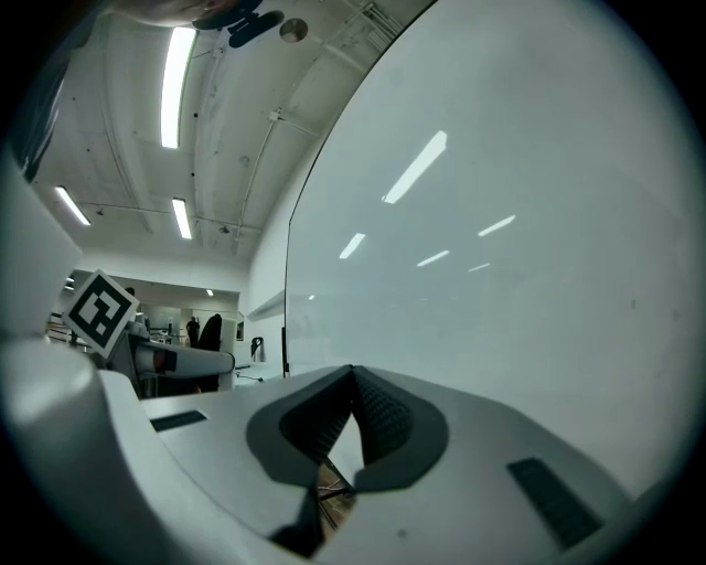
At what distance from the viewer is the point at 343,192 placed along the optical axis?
0.925 feet

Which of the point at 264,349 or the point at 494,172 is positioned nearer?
the point at 494,172

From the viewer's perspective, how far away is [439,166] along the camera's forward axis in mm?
120

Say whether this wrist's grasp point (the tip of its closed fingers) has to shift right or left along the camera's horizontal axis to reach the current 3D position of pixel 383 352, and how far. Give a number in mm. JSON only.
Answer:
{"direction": "right", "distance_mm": 37}

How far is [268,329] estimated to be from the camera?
220.8 cm

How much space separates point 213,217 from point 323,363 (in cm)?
390.9

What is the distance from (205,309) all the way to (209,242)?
8.123ft

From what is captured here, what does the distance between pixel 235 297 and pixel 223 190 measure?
3.612m

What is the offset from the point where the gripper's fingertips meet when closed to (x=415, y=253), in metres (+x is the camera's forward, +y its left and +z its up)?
(0.037, -0.061, 0.079)

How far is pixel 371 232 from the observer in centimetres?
20.3

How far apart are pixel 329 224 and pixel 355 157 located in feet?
0.454

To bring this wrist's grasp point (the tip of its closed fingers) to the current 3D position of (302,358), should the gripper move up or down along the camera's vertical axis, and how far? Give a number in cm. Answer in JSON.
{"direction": "down", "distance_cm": 16.9}

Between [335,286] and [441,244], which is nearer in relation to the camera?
[441,244]

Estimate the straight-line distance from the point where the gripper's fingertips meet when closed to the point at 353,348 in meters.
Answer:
0.118

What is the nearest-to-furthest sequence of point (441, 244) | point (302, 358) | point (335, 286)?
point (441, 244), point (335, 286), point (302, 358)

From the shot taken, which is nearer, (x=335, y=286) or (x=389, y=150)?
(x=389, y=150)

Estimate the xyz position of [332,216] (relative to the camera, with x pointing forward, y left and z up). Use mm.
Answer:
(317, 45, 131)

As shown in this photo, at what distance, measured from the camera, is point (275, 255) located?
5.687 ft

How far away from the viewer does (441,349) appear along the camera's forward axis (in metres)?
0.114

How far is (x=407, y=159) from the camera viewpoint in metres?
0.152

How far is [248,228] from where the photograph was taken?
2971 mm

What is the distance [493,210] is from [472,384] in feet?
0.385

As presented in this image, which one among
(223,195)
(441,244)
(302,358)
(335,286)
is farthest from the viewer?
(223,195)

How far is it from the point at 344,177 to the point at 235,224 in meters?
3.753

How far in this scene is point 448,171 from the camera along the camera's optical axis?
0.371 feet

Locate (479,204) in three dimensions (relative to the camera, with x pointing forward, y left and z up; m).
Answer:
(0.094, -0.086, 0.054)

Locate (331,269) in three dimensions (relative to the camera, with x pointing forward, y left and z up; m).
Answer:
(0.302, 0.044, 0.023)
